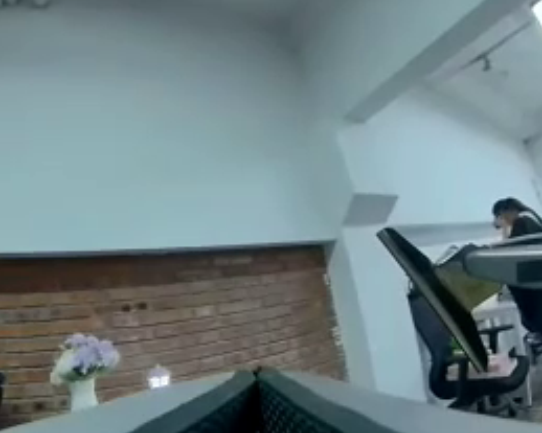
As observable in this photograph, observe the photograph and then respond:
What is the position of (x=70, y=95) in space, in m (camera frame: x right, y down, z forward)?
(-0.909, -0.560, 1.228)

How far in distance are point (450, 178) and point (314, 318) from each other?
2.124 m

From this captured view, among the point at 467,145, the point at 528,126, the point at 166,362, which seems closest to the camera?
the point at 166,362

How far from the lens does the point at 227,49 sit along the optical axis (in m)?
1.848

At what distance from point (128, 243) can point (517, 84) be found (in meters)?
4.896

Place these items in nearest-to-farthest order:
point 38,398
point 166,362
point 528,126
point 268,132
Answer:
point 38,398, point 166,362, point 268,132, point 528,126

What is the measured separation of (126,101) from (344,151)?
116.9 cm

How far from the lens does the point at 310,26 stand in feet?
6.665

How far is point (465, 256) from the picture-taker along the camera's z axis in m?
0.283

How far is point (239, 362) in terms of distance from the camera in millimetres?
1385

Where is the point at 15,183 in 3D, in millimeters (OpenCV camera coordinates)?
(-985, -130, 1005)

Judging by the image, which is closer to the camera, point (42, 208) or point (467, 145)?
point (42, 208)

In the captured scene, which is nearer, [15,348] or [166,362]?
[15,348]

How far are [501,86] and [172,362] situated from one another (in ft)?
15.452

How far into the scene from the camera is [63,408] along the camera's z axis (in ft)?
3.115

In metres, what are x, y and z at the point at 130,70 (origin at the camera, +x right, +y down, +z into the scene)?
(-0.707, -0.754, 1.437)

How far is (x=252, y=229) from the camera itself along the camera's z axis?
1.510 meters

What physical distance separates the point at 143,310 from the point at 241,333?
0.473 m

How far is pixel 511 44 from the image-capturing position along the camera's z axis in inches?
107.87

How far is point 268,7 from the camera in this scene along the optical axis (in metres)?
2.050

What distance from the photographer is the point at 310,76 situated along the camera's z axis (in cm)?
206.9

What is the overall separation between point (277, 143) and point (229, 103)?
355 millimetres

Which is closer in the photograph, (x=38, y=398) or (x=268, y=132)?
(x=38, y=398)
